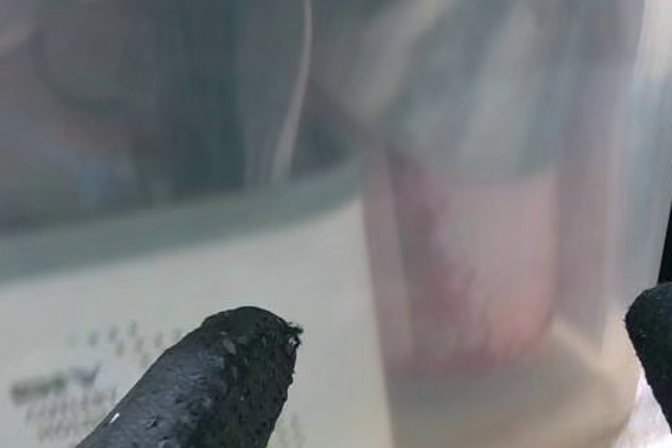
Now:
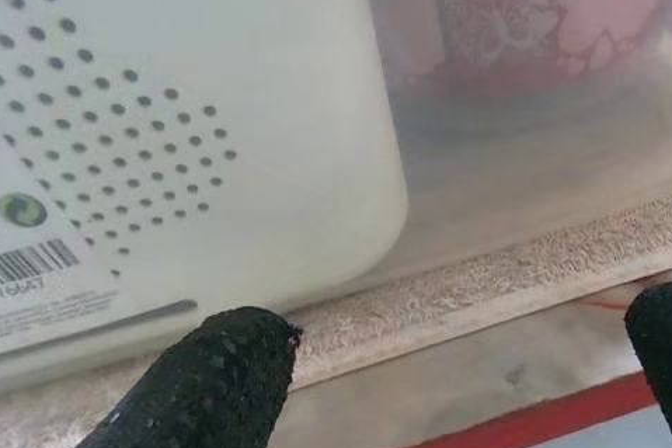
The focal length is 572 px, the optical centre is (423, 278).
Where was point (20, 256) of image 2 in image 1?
out of view
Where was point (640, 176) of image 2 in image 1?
[545, 435]
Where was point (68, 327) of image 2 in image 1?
out of view
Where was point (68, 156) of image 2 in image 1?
hidden
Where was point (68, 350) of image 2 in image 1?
out of view
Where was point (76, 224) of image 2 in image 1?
out of view
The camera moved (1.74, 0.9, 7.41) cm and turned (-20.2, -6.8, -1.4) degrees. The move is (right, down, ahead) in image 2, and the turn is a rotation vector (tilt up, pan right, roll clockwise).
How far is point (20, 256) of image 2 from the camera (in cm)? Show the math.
Same point in image 1: out of view, so can't triangulate
Depth by eye ≈ 9.6 cm
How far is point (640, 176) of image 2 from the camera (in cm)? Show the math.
Same point in image 1: (545, 435)
Lens distortion: small
With the camera's turn undone = (545, 435) rotated by (20.2, 6.8, 1.4) degrees = (612, 235)
Disparity in y = 235 - 176 = 59 px
Pixels from centre = 235 - 278 = -43 px
Depth = (focal length * move down - pixels from centre * move ahead) / disparity = (572 * 0.9 - (-43) * 7.41) / 59 = (514.8 - (-318.63)) / 59 = 833.43 / 59 = 14.1 cm
